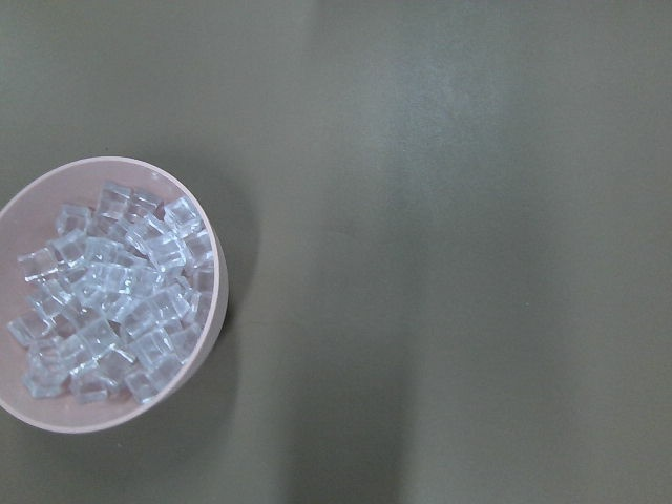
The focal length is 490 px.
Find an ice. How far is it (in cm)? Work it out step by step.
Pixel: (38, 265)
Edge pixels: (34, 252), (43, 278)
Apparent span = √((43 − 34)² + (278 − 252)²) = 28 px
True span ≈ 2.2 cm
Depth = focal length × true span / apparent span = 490 × 2.2 / 28 = 38.5 cm
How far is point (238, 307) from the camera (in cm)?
42.9
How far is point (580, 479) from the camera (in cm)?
36.0
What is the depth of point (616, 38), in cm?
43.7
